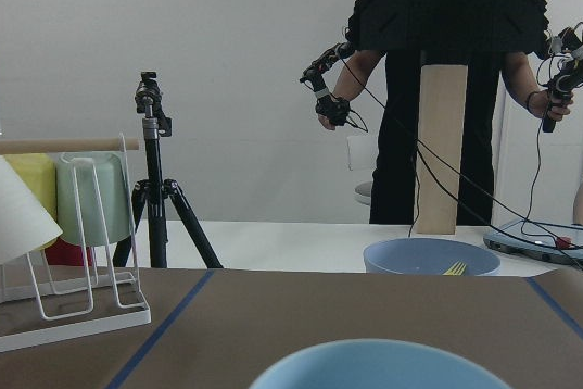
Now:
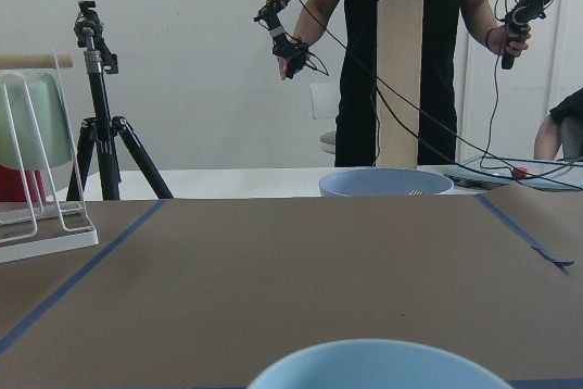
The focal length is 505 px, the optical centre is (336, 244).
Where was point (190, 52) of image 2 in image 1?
[232, 101]
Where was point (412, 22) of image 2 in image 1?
[455, 89]
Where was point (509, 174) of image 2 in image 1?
[552, 243]
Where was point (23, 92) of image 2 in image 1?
[91, 175]
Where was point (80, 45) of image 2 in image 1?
[139, 111]
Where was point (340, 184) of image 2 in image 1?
[383, 254]
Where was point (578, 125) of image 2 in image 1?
out of view
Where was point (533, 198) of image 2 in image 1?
out of view
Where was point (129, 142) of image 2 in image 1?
[179, 205]
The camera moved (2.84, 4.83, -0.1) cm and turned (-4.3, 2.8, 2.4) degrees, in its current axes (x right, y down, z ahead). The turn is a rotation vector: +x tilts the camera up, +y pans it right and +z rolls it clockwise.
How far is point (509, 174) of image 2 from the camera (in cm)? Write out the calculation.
Match in image 1: (552, 243)
Lens distortion: small
Corrected for the turn = (552, 243) rotated by (4.3, -2.8, -2.4) degrees = (523, 197)
Shift in y = 197 - 174 = 23 px
Pixels from centre = 197 - 244 = -47 px
Depth = (focal length * move down - pixels from centre * move ahead) / shift = (505 * 4.83 - (-47) * (-0.1)) / 23 = (2439.15 - 4.7) / 23 = 2434.45 / 23 = 105.8 cm
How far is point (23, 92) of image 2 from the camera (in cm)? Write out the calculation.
Match in image 1: (91, 175)
Lens distortion: small
Corrected for the turn = (91, 175) rotated by (4.3, -2.8, -2.4) degrees = (53, 145)
Shift in y = 145 - 92 = 53 px
Pixels from centre = 145 - 244 = -99 px
Depth = (focal length * move down - pixels from centre * move ahead) / shift = (505 * 4.83 - (-99) * (-0.1)) / 53 = (2439.15 - 9.9) / 53 = 2429.25 / 53 = 45.8 cm
